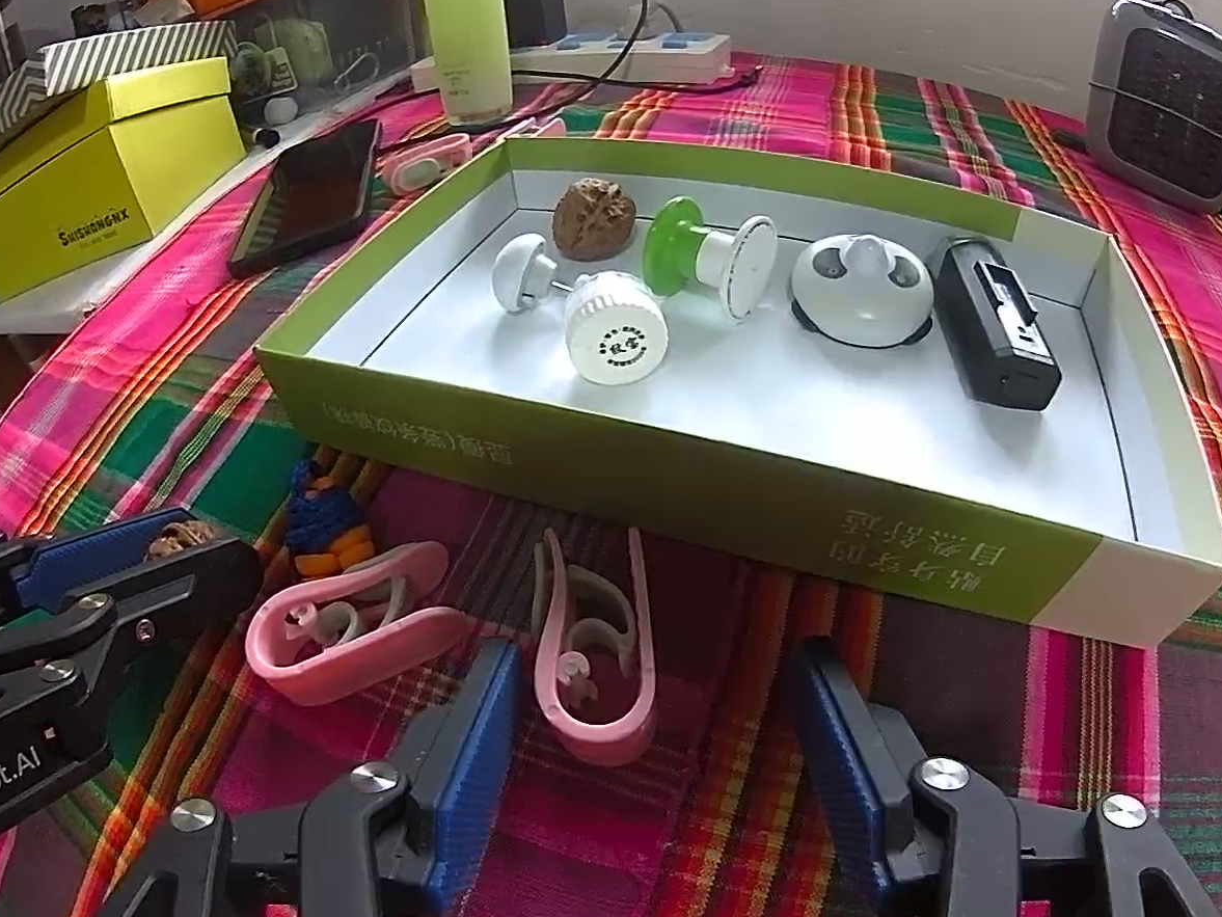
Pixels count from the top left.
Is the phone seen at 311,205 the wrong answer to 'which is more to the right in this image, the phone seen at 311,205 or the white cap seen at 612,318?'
yes

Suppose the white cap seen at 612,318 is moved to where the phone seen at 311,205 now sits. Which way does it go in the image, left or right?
left

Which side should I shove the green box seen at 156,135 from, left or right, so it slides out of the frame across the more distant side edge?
left

